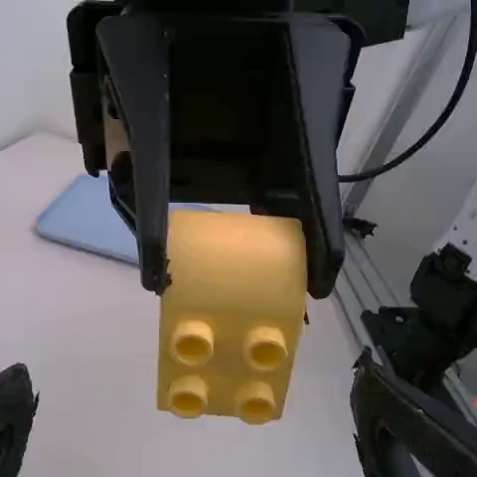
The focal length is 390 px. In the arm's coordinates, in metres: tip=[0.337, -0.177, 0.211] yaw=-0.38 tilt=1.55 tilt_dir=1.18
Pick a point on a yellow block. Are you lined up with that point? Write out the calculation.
Yellow block: pixel (233, 288)
Where the gripper would land if it went straight down: (193, 383)
Gap right in the image ≈ 0.001 m
Gap up in the image ≈ 0.000 m
Image right, in the arm's axes = (cos(yaw), sin(yaw)) = (cos(-0.38), sin(-0.38)) = (0.929, -0.371)
Image up, in the arm's axes = (-sin(yaw), cos(yaw)) = (0.371, 0.929)
Move = gap right × image right + gap up × image up = 0.001 × (0.929, -0.371) + 0.000 × (0.371, 0.929) = (0.001, 0.000) m
Target = tip + move = (0.337, -0.177) + (0.001, 0.000) = (0.338, -0.177) m
Distance to move = √(0.001² + 0.000²) = 0.001 m
Lined up (within 0.02 m)? 0.001 < 0.02, so yes
